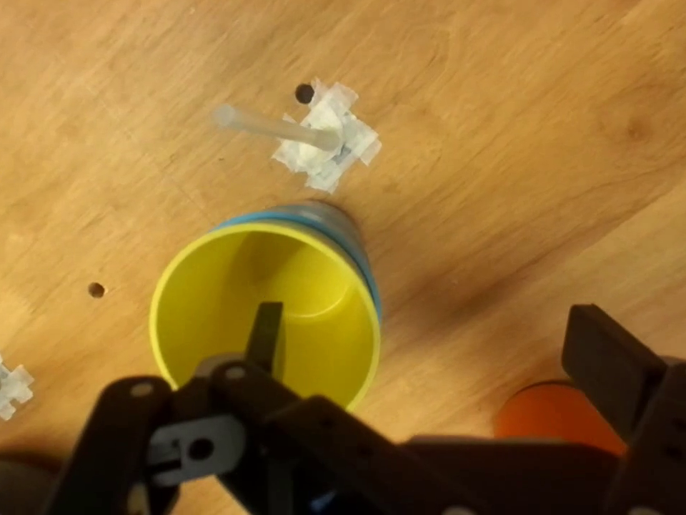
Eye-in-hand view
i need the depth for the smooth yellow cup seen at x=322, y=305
I'd estimate 10.7 inches.

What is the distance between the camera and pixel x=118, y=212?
About 10.8 inches.

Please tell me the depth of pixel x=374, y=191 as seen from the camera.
10.2 inches.

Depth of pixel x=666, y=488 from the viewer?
About 3.0 inches.

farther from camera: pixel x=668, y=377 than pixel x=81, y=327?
no

